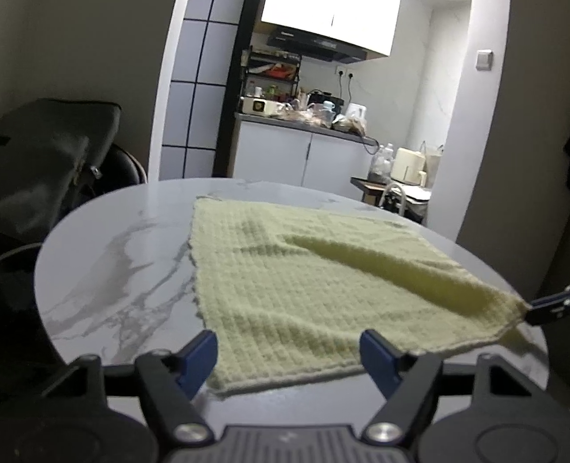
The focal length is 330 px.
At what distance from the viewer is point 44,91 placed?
675mm

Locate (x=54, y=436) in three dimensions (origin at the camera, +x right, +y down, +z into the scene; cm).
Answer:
(-4.9, 4.1, 4.5)

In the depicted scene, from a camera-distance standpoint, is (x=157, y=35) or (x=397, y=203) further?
(x=397, y=203)

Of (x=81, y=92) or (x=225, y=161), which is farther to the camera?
(x=225, y=161)

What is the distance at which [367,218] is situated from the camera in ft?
1.641

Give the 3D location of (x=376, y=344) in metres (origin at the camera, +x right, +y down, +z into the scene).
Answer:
(0.037, 0.045, 0.124)

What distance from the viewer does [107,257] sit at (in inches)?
9.78

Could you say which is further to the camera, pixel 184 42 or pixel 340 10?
pixel 184 42

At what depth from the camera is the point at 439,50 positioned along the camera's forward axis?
2.308 metres

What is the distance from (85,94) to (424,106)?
102.55 inches

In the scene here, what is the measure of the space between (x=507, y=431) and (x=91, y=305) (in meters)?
0.224

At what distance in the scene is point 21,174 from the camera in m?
0.526

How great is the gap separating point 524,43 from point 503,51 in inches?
5.95

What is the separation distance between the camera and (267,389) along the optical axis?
0.156m

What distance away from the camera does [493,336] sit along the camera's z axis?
236mm

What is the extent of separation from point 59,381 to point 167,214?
0.313 m

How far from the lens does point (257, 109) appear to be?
6.742 ft

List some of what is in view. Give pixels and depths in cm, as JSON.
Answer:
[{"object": "round white marble table", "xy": [114, 256], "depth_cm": 25.3}, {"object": "pale yellow towel", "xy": [291, 283], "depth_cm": 26.6}, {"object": "dark bag", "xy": [43, 159], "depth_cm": 55.8}, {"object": "kitchen counter", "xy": [304, 126], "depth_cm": 208.7}]
